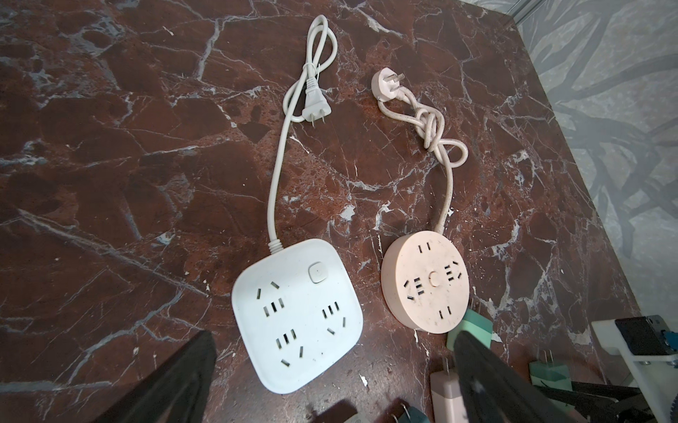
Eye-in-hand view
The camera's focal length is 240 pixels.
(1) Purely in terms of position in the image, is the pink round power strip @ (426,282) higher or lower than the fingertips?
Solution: Higher
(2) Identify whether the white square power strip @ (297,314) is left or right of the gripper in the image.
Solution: left
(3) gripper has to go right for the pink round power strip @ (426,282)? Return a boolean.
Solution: True
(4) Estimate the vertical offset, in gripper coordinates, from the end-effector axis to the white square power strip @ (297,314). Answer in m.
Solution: down 0.07
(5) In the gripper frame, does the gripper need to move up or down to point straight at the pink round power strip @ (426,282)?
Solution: down
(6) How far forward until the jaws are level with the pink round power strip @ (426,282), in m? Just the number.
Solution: 0.13
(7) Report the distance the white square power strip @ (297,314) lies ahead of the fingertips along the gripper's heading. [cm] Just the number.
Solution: 8
